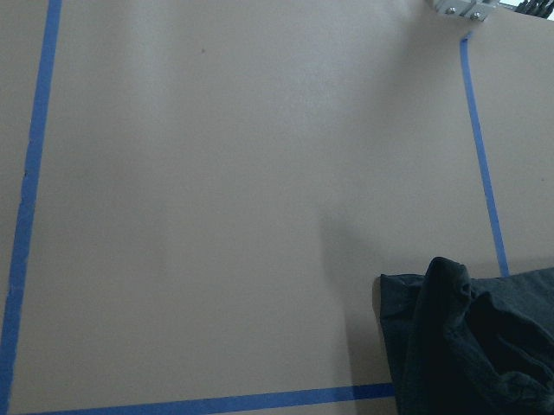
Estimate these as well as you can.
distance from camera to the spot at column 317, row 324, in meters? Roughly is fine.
0.31 meters.
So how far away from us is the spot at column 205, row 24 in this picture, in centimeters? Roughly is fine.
36 centimeters.
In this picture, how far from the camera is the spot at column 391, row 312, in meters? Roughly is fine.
0.33 meters.
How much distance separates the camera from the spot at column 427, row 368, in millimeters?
312 millimeters.
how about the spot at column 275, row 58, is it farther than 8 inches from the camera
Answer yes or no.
Yes.
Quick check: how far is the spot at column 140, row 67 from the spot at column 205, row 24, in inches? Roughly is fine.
3 inches.
